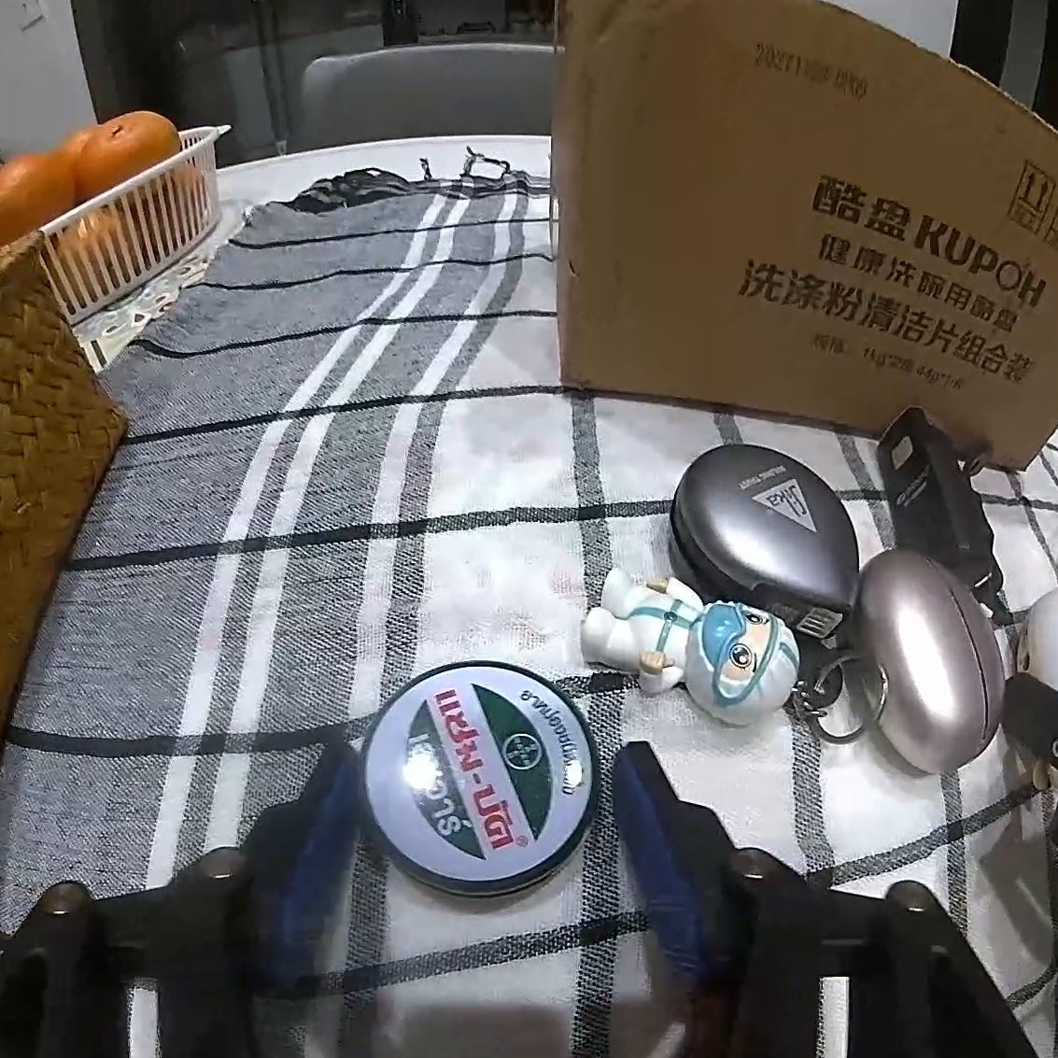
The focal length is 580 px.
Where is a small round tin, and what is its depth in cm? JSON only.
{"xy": [480, 764], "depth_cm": 10.7}
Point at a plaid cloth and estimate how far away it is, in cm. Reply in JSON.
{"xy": [355, 486], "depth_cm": 16.9}
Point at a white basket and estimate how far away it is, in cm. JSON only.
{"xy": [121, 237], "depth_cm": 23.7}
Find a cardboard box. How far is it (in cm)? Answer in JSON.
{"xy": [807, 216], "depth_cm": 11.3}
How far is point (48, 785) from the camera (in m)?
0.120
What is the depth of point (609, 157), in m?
0.114
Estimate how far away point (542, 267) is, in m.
0.244
